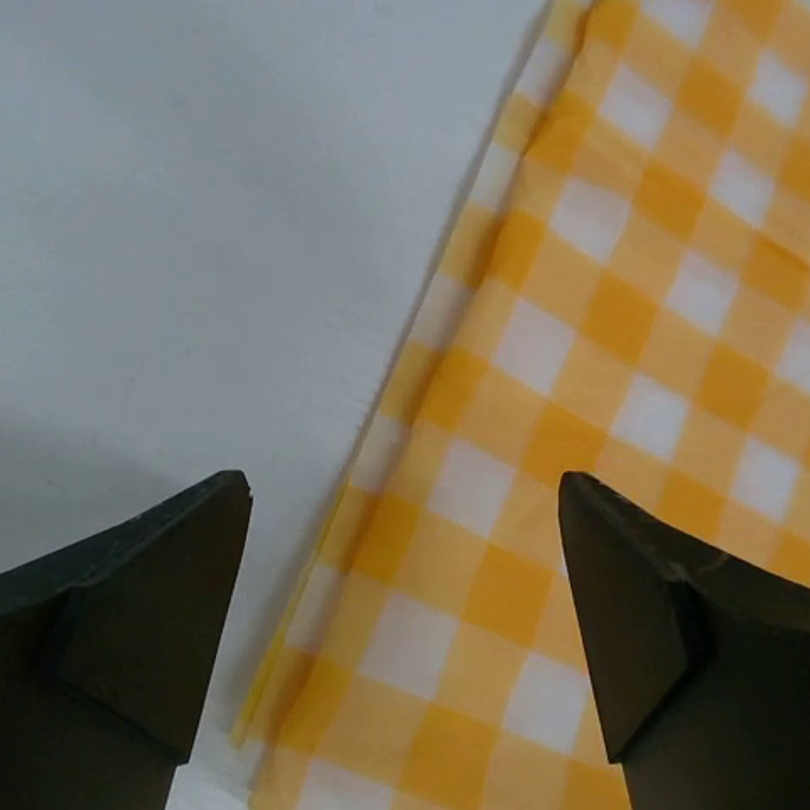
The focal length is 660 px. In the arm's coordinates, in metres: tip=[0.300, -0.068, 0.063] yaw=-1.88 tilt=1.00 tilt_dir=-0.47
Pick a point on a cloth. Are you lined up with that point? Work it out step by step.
Cloth: pixel (716, 296)
Going straight down, the gripper lands at: (379, 483)
Gap right in the image: about 0.115 m
Gap up in the image: about 0.063 m
Image right, in the arm's axes = (cos(yaw), sin(yaw)) = (cos(-1.88), sin(-1.88)) = (-0.304, -0.953)
Image up, in the arm's axes = (-sin(yaw), cos(yaw)) = (0.953, -0.304)
Move = gap right * image right + gap up * image up = 0.115 * (-0.304, -0.953) + 0.063 * (0.953, -0.304) = (0.025, -0.129) m
Goal = tip + move = (0.300, -0.068) + (0.025, -0.129) = (0.325, -0.197) m
Length of the move = sqrt(0.025^2 + (-0.129)^2) = 0.131 m
Lined up (within 0.02 m)? 0.131 >= 0.02, so no
